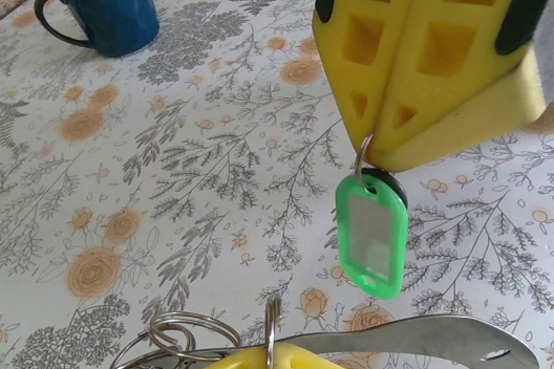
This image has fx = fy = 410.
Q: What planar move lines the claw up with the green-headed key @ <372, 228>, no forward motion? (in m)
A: right: 0.029 m, up: 0.018 m
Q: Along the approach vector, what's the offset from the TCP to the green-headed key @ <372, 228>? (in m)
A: 0.034 m
